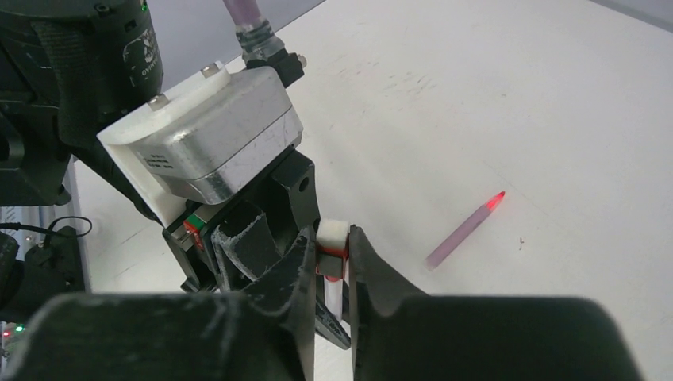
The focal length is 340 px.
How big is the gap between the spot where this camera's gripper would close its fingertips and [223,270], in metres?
0.054

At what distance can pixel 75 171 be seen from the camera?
1.686 feet

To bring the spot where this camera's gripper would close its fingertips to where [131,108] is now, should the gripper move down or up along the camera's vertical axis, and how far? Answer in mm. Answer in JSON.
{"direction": "up", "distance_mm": 58}

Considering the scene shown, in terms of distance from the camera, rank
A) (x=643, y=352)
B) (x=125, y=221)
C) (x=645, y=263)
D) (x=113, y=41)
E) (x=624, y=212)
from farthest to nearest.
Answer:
(x=125, y=221)
(x=624, y=212)
(x=645, y=263)
(x=643, y=352)
(x=113, y=41)

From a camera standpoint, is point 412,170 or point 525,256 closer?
point 525,256

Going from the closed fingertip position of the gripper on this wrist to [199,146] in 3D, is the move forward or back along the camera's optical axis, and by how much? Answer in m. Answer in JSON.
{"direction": "back", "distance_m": 0.059}

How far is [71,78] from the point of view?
0.138 meters

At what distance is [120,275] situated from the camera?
1.315 feet

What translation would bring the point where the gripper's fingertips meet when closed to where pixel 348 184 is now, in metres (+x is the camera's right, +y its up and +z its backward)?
(0.013, 0.028, -0.232)

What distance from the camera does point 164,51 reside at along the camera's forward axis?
58.6cm

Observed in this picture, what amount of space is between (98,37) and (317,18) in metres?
0.477

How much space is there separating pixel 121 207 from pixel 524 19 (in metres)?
0.580

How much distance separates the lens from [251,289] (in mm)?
80

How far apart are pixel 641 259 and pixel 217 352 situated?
35.8 cm

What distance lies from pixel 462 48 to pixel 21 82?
437 millimetres

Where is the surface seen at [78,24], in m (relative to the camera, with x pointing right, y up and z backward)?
(-0.095, 0.062, -0.125)

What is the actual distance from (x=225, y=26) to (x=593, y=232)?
0.621 m

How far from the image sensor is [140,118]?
0.099m

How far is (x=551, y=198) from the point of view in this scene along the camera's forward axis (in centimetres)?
31.7

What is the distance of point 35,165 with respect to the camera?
0.575 ft

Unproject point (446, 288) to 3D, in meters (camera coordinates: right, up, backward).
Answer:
(0.097, -0.084, -0.303)

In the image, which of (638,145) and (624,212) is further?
(638,145)

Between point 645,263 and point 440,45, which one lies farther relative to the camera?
point 440,45

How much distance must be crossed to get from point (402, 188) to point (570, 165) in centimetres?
16.1

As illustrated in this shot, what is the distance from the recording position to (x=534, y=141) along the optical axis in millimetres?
349

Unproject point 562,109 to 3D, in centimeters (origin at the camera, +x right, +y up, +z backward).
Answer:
(23.8, 8.8, -35.8)

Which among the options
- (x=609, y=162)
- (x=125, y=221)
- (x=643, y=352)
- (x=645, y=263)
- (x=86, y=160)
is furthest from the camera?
(x=125, y=221)
